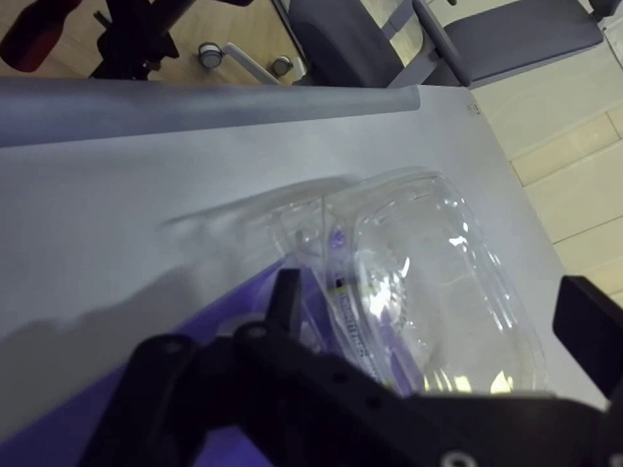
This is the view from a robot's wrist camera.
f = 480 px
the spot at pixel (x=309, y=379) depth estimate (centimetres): 9
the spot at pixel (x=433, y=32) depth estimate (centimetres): 111
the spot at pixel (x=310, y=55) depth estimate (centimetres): 134
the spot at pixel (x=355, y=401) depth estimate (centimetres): 8
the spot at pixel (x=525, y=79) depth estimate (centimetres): 425
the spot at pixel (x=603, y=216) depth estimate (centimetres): 417
